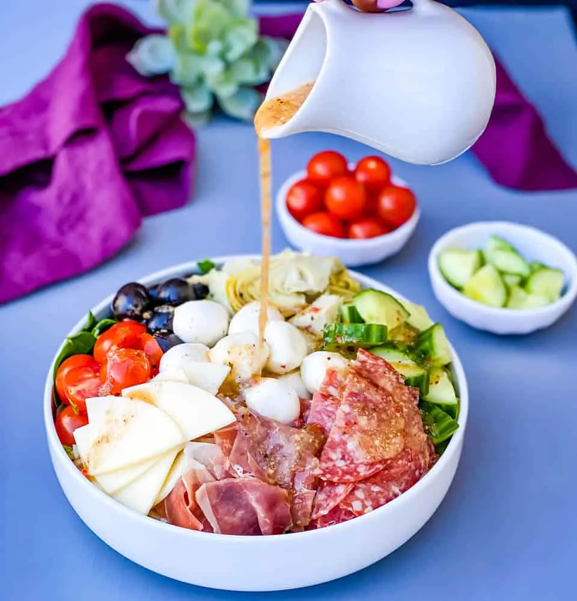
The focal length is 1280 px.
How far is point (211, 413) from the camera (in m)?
0.66
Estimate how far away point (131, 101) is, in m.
1.05
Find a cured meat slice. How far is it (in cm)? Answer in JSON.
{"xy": [368, 421], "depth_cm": 65.9}
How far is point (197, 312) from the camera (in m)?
0.73
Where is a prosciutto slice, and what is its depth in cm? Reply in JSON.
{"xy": [245, 506], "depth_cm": 63.6}
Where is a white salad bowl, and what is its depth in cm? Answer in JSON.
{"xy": [254, 551], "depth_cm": 61.3}
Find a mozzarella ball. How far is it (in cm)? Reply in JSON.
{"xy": [240, 354], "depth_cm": 69.8}
